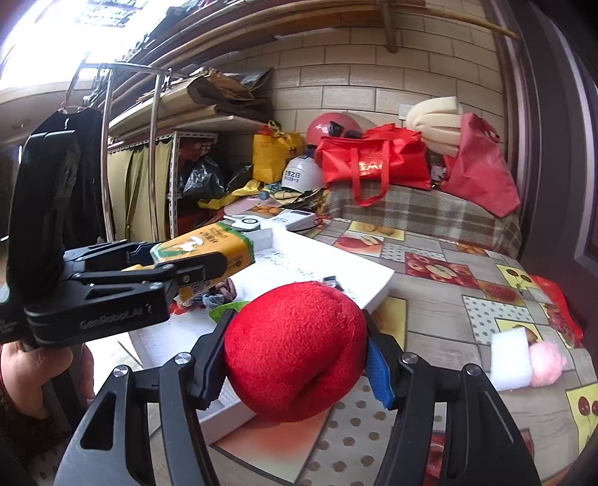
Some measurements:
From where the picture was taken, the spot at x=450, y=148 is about 64.6 cm away.
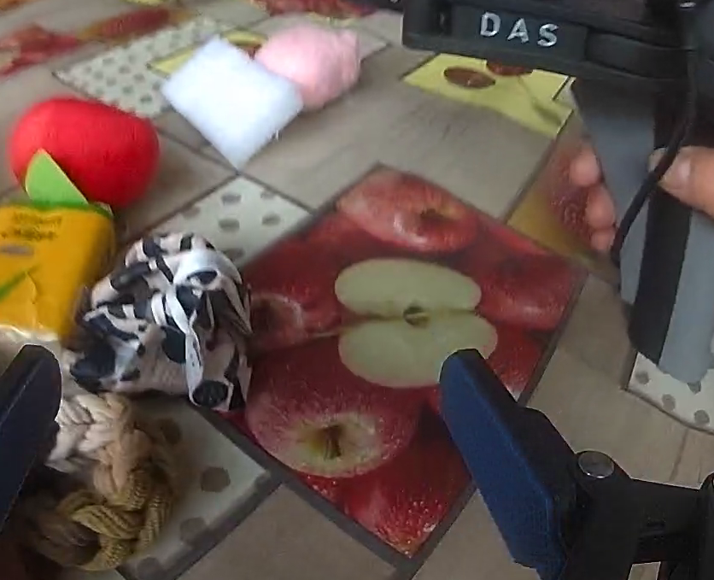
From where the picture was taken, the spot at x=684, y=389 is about 18.9 cm away.
